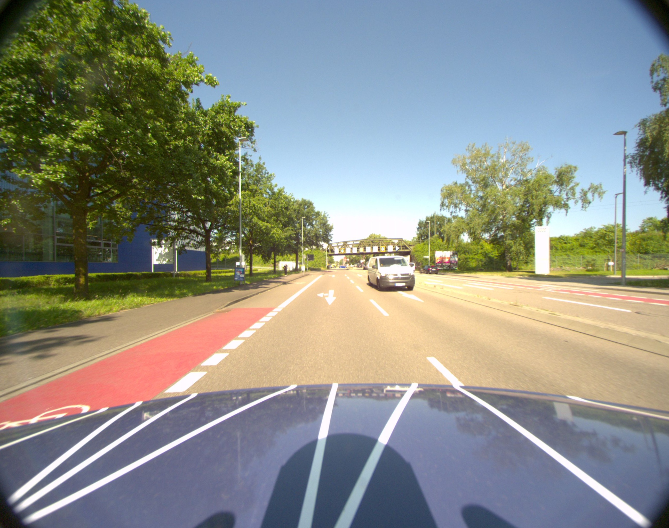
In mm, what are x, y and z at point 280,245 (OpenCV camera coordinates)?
(-6986, -2719, 29617)

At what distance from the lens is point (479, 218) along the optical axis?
2995cm

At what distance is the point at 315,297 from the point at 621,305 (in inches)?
476

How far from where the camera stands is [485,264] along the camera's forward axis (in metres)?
44.4

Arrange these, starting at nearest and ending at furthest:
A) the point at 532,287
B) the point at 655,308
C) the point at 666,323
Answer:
the point at 666,323 < the point at 655,308 < the point at 532,287

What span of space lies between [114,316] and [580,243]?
59.3 m

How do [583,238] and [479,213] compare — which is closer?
[479,213]

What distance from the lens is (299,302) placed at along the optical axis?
1028cm

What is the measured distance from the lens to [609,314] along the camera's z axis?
7.14 meters

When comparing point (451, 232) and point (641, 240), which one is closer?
point (451, 232)

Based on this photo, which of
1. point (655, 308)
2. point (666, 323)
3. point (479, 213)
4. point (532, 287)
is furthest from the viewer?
point (479, 213)

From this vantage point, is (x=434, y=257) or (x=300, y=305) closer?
(x=300, y=305)

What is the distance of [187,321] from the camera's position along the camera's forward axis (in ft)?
23.5

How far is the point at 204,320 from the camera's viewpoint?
292 inches

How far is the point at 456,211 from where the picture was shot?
1407 inches

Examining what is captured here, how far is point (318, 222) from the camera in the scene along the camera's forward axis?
4678cm

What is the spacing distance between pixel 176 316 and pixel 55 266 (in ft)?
107

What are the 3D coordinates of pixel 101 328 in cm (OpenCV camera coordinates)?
(-611, 161, 611)

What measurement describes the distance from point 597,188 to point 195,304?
1525 inches

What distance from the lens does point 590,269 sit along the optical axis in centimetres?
2769

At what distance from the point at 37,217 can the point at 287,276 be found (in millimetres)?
19846

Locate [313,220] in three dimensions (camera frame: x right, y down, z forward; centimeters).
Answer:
(-452, -916, 4698)

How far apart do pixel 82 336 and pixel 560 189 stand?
40882 mm
